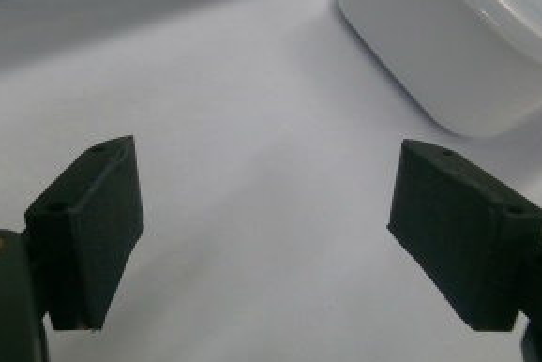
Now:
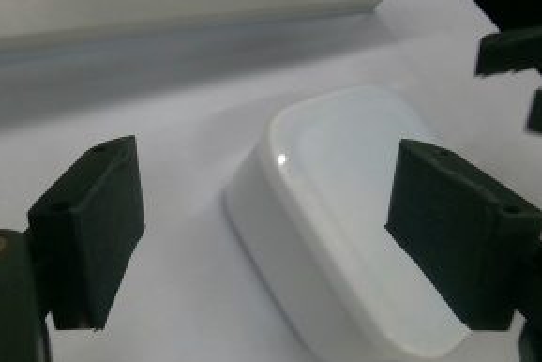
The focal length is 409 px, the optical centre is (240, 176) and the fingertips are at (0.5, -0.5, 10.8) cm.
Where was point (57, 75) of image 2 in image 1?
out of view
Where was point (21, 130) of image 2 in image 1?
[81, 50]
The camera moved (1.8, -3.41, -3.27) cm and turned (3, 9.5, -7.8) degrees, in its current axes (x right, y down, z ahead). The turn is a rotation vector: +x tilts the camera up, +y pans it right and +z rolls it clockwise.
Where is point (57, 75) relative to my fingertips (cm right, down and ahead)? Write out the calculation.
Match in image 1: out of view, so can't triangulate
Depth by eye ≈ 22.1 cm
Right of the camera = (x - centre x) × depth / focal length = (57 - 240) × 22.1 / 409 = -9.9 cm
Down from the camera = (y - centre y) × depth / focal length = (75 - 176) × 22.1 / 409 = -5.5 cm
From the fingertips = (right, down, depth) - fingertips = (-9.9, -5.5, 22.1) - (0.5, -0.5, 10.8) = (-10.4, -5.0, 11.3) cm
Between the fingers? no
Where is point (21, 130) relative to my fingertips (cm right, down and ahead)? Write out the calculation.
Match in image 1: (81, 50)
Lens distortion: small
With the camera's turn undone = (81, 50) rotated by (-3, -9.5, 7.8) degrees = (20, 38)
Parallax in y = 38 - 130 = -92 px
Pixels from centre = 38 - 176 = -138 px
Depth = (focal length × move down - pixels from centre × move ahead) / parallax = (409 × (-3.41) - (-138) × (-3.27)) / (-92) = (-1394.69 - 451.26) / (-92) = -1845.95 / (-92) = 20.1 cm
Right of the camera = (x - centre x) × depth / focal length = (21 - 240) × 20.1 / 409 = -10.8 cm
Down from the camera = (y - centre y) × depth / focal length = (130 - 176) × 20.1 / 409 = -2.3 cm
From the fingertips = (right, down, depth) - fingertips = (-10.8, -2.3, 20.1) - (0.5, -0.5, 10.8) = (-11.3, -1.8, 9.3) cm
Between the fingers? no
